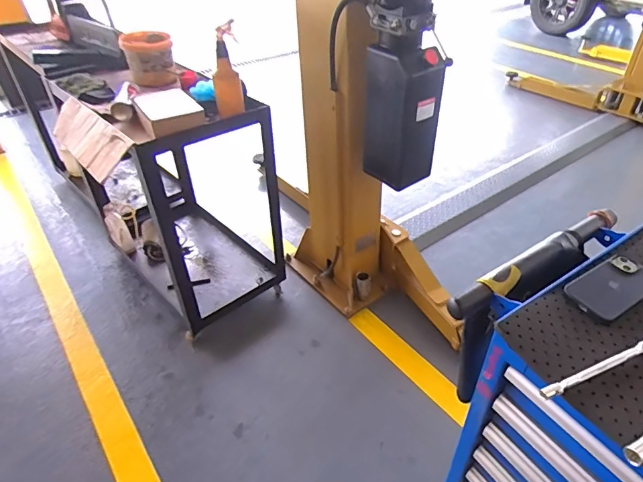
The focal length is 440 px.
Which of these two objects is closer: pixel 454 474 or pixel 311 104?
pixel 454 474

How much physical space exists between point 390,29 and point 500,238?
1.374 meters

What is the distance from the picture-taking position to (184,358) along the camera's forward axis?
176.8cm

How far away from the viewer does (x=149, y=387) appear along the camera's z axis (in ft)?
5.504

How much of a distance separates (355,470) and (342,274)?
0.802 meters

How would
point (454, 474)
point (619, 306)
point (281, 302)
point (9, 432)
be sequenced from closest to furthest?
point (619, 306), point (454, 474), point (9, 432), point (281, 302)

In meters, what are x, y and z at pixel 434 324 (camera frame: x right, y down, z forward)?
(0.486, 0.357, 1.835)

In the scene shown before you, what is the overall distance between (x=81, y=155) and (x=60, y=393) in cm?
89.0

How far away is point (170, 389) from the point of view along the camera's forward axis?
5.456ft

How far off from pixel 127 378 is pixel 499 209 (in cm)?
200.0

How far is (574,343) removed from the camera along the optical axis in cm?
54.2

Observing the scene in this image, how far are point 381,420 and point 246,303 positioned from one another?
2.487ft

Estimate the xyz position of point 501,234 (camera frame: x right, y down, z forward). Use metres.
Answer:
(0.947, -0.036, 2.236)

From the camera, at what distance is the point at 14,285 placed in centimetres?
215.5

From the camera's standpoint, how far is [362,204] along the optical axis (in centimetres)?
175.2

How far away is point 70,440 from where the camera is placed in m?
1.548

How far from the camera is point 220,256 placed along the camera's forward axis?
7.166 ft

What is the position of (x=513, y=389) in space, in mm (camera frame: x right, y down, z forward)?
(279, 214, 612)

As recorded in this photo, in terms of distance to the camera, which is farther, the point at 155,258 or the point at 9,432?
the point at 155,258

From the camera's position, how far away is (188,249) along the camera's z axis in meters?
2.198

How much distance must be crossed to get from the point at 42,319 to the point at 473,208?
84.92 inches

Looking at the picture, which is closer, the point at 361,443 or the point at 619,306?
the point at 619,306

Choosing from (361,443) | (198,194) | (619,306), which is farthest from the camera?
(198,194)
